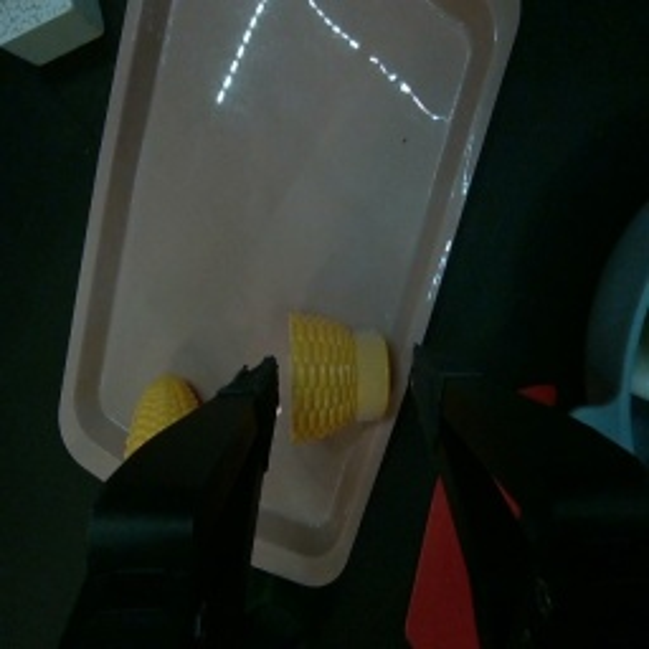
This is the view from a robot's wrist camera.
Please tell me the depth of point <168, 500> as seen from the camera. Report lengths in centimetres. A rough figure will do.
7 centimetres.

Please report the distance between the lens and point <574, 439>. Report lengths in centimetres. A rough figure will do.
8 centimetres or so.

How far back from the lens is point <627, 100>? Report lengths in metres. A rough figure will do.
Depth: 0.17 metres.

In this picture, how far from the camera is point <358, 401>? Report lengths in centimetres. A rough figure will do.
17 centimetres or so.

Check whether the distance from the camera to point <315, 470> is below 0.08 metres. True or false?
False

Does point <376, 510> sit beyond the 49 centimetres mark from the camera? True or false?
False

